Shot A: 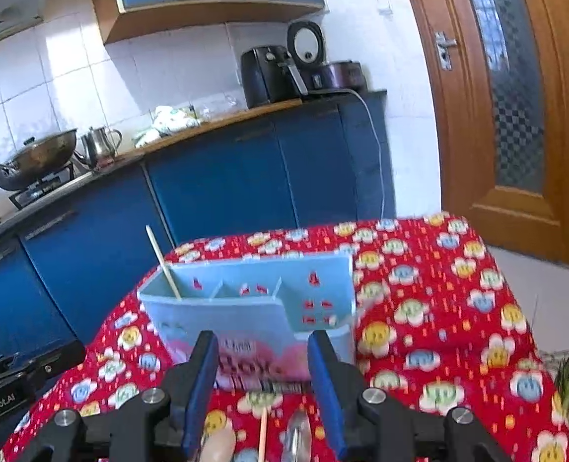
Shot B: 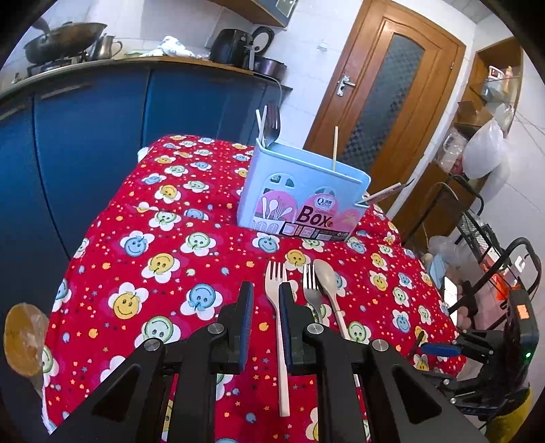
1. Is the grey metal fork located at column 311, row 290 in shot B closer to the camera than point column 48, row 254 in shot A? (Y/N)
Y
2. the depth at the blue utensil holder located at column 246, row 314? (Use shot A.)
0.222 m
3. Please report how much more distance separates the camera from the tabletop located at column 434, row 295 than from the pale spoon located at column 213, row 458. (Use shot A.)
0.134 m
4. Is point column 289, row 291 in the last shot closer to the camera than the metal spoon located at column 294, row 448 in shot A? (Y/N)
Y
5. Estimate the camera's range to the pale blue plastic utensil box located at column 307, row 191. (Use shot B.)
0.259 m
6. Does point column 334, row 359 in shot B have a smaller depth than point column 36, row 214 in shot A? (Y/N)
Y
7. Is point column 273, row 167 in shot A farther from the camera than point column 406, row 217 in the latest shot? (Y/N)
N
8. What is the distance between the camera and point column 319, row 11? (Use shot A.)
1.391 m
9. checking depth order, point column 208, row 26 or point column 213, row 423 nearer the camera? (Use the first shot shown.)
point column 213, row 423
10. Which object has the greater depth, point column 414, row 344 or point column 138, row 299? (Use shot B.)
point column 414, row 344
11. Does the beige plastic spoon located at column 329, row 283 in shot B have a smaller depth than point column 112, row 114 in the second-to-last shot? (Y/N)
Y
